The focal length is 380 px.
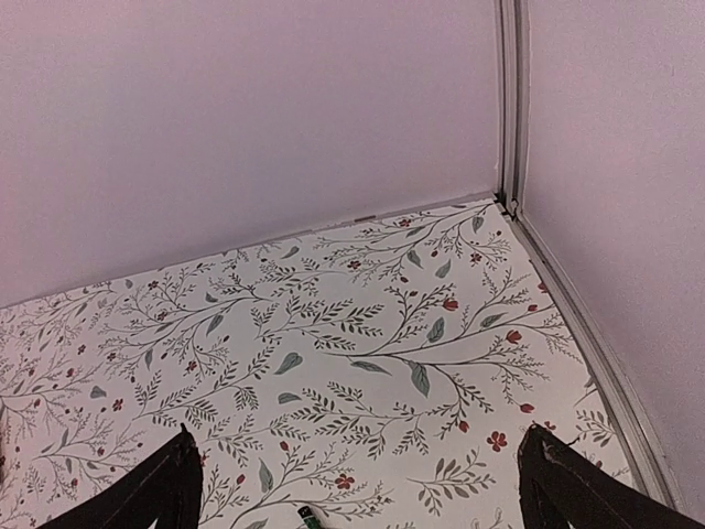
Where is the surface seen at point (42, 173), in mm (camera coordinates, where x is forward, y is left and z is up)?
(401, 448, 127)

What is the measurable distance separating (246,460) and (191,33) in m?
0.435

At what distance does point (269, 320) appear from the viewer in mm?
407

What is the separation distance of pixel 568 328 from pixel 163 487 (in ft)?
1.222

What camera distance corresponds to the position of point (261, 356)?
1.224 ft

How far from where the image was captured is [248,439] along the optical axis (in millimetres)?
307

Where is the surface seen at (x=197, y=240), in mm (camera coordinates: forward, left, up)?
(520, 230, 31)

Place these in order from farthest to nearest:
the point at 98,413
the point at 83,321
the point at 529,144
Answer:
the point at 83,321, the point at 529,144, the point at 98,413

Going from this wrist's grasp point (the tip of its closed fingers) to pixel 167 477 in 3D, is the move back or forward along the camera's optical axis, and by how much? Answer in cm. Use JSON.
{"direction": "back", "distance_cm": 2.0}

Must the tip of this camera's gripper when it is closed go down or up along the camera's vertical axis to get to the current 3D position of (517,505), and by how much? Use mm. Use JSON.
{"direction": "down", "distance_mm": 131}

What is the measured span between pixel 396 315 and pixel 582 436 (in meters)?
0.216

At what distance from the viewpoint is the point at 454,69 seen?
0.399m

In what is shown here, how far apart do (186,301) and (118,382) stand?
0.459 feet

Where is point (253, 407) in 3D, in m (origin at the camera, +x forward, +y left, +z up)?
(0.330, 0.095, -0.138)

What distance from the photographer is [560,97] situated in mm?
334

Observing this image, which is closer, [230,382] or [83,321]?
[230,382]

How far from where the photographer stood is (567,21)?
268 millimetres

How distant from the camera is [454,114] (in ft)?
1.437

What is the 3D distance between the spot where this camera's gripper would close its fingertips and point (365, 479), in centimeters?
21.0

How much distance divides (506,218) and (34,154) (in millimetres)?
663

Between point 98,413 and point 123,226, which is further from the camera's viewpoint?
point 123,226

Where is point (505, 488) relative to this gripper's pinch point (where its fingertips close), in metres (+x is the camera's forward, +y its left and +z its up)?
(0.142, -0.114, -0.121)

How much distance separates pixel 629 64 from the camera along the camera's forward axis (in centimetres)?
21.3

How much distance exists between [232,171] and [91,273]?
0.330 metres

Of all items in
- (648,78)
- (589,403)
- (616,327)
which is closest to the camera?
(648,78)

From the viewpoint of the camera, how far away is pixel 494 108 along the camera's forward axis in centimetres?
43.6

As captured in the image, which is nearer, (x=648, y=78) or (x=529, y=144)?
(x=648, y=78)
